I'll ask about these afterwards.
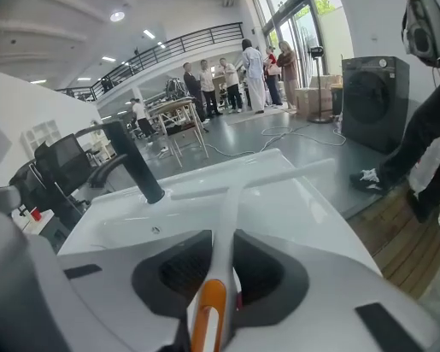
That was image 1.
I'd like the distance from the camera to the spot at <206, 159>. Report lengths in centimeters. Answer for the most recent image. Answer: 152 cm
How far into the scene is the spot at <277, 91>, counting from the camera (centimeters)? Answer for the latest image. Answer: 269 cm
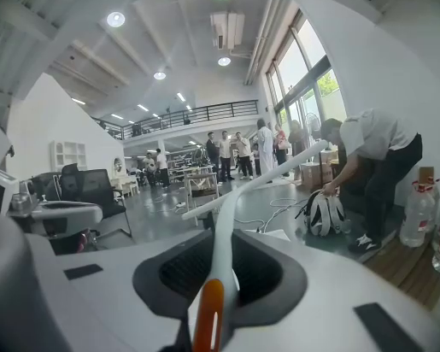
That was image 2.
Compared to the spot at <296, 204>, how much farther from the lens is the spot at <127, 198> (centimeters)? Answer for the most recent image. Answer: 217 cm
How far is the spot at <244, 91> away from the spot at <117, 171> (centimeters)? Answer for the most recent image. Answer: 647 cm
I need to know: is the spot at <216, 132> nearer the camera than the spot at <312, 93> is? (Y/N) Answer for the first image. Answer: N
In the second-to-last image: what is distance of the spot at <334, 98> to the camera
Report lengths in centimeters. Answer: 135 cm
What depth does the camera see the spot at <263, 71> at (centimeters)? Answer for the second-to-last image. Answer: 242 cm
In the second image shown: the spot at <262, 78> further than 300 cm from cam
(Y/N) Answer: Y
